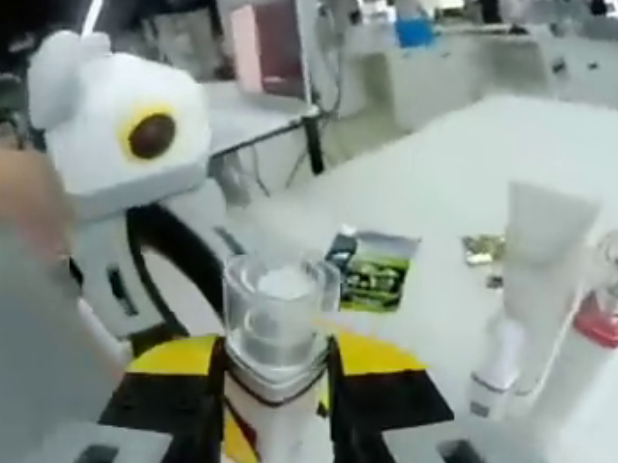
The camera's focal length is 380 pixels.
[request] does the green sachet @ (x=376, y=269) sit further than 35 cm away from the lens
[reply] yes
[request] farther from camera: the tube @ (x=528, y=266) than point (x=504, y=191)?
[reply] no
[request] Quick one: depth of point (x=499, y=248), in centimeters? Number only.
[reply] 44.0
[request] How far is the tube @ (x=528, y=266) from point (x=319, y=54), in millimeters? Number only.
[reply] 3958
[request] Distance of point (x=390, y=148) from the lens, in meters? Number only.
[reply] 0.825
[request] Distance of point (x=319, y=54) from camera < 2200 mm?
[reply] no
